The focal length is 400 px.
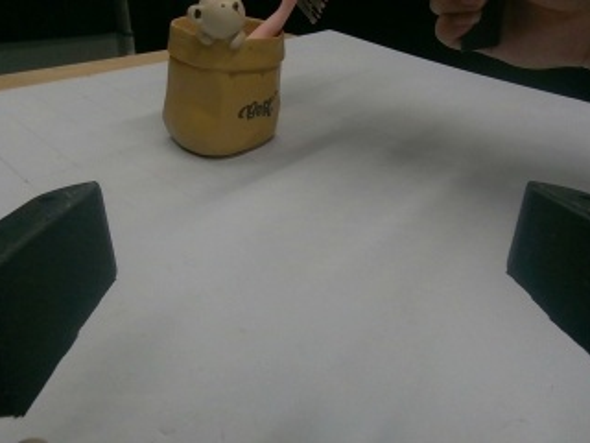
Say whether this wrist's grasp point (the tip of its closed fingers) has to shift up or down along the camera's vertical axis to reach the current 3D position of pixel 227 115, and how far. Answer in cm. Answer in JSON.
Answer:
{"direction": "up", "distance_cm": 6.4}

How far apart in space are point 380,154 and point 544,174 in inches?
5.18

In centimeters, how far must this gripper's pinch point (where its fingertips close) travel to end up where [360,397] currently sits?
8.3

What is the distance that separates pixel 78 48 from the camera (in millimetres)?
1483

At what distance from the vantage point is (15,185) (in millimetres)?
228

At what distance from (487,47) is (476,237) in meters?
0.135

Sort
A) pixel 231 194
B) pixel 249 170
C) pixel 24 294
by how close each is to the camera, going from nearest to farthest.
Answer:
pixel 24 294
pixel 231 194
pixel 249 170

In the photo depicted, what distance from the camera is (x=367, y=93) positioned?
426 mm

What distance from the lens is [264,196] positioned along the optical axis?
24.8 cm

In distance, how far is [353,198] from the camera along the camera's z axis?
0.258 metres

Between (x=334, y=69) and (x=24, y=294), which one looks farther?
(x=334, y=69)

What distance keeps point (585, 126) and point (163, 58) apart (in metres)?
0.467

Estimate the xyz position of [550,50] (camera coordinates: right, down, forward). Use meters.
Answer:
(0.169, -0.113, 0.264)

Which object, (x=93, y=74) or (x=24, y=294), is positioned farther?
(x=93, y=74)

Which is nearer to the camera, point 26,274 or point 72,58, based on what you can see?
point 26,274

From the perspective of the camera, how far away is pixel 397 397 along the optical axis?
149mm

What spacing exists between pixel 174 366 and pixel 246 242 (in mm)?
78

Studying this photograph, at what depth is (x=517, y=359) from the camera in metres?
0.170

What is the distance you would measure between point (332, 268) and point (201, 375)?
0.084 m

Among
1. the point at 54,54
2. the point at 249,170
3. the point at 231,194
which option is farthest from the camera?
the point at 54,54

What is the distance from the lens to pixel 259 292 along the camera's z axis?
18.4 cm

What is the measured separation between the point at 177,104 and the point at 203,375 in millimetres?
183

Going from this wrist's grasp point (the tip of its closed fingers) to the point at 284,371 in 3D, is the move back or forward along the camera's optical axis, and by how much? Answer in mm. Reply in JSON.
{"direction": "forward", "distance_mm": 45}

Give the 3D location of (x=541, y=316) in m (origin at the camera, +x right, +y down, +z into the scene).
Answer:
(0.118, 0.046, 0.192)

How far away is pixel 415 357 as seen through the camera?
165mm

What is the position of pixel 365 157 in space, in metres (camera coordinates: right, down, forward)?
(0.054, -0.049, 0.307)

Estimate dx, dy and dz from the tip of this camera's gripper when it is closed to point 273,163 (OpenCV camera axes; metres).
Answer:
(-0.019, -0.037, 0.176)
